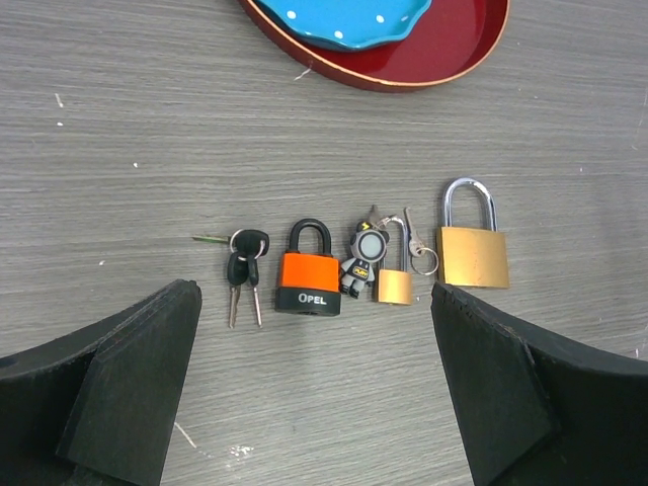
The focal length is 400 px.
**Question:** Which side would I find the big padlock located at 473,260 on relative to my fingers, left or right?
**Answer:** That's right.

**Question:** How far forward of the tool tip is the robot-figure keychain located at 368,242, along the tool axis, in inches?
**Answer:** Looks like 4.5 in.

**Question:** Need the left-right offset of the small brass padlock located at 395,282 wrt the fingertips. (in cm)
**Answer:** I'd say 5.9 cm to the right.

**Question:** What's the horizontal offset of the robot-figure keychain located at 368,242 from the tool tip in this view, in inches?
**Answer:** 1.5 in to the right, more or less.

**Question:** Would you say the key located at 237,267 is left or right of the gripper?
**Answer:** That's left.

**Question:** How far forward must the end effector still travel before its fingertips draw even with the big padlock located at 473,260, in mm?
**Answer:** Approximately 121 mm.

